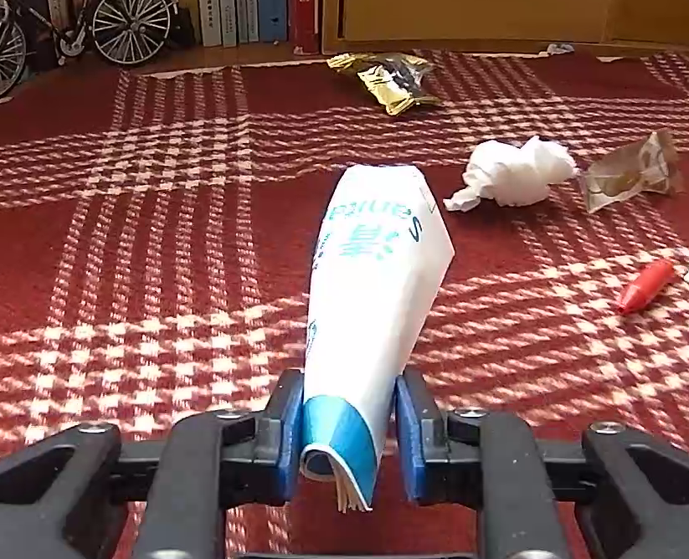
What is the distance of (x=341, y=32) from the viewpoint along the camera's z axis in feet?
1.45

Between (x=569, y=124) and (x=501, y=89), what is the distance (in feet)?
0.18

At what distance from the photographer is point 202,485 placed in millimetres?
78

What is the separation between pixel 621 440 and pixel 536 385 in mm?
123

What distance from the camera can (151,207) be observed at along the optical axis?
281 mm

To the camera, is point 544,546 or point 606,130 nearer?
point 544,546

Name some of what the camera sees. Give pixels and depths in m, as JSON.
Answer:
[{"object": "red checked cloth", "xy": [24, 294], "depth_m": 0.231}, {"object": "red cap", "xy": [645, 287], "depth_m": 0.240}, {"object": "model bicycle", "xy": [67, 17], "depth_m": 0.396}]

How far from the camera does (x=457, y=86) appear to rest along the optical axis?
0.39m

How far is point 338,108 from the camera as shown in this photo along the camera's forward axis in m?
0.36

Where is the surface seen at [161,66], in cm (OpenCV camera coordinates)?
(-13.7, -15.6, 43.0)

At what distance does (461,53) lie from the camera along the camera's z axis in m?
0.43

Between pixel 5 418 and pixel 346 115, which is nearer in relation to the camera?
pixel 5 418

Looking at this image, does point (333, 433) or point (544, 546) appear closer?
point (544, 546)

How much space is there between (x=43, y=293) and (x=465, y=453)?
195 mm

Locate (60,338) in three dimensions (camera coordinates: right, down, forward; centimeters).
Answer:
(-10.5, 2.3, 21.5)

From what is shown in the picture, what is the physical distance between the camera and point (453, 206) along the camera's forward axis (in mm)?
283

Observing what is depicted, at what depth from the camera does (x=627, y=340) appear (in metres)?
0.23

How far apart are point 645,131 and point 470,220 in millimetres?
168
